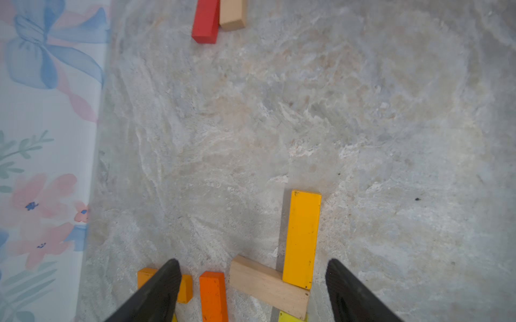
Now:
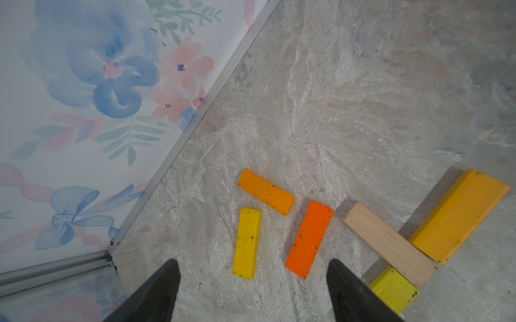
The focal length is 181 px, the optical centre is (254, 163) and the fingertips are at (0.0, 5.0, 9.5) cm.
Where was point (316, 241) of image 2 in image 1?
[218, 316]
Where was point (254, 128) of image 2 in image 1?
[134, 222]
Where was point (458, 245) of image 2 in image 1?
[311, 265]
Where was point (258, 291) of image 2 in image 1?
out of view
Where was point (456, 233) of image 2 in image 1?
[306, 254]
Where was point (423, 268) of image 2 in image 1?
[299, 299]
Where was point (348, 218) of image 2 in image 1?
[231, 281]
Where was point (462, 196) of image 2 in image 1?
[295, 218]
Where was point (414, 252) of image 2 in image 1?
[287, 288]
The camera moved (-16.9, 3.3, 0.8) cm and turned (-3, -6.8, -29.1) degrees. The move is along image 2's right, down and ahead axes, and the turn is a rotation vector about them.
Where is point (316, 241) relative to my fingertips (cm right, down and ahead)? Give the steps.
Same point in image 1: (218, 316)
Lens distortion: small
Without the rotation = (218, 316) rotated by (3, 6.8, 29.1) degrees = (178, 267)
Shift in x = 178 − 316 = -138 px
Pixels from centre = 178 − 254 = -76 px
Depth = (focal length × move right − pixels from centre × move ahead) / shift = (181 × (-16.9) − (-76) × 0.8) / (-138) = (-3058.9 − (-60.8)) / (-138) = -2998.1 / (-138) = 21.7 cm
Right of the camera ≈ 7.4 cm
Down from the camera ≈ 8.7 cm
Offset = (right, down, depth) − fingertips = (7.4, 8.7, 21.7) − (0.0, 5.0, 9.5) = (7.4, 3.7, 12.2) cm
Between the fingers? no
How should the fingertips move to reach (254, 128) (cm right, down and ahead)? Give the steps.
Same point in image 1: (134, 222)
Lens distortion: small
Without the rotation = (134, 222) rotated by (3, 6.8, 29.1) degrees = (153, 153)
Shift in x = 153 − 254 = -101 px
Pixels from centre = 153 − 254 = -101 px
Depth = (focal length × move right − pixels from centre × move ahead) / shift = (181 × (-16.9) − (-101) × 0.8) / (-101) = (-3058.9 − (-80.8)) / (-101) = -2978.1 / (-101) = 29.5 cm
Right of the camera ≈ -0.1 cm
Down from the camera ≈ -5.5 cm
Offset = (right, down, depth) − fingertips = (-0.1, -5.5, 29.5) − (0.0, 5.0, 9.5) = (-0.1, -10.5, 20.0) cm
Between the fingers? no
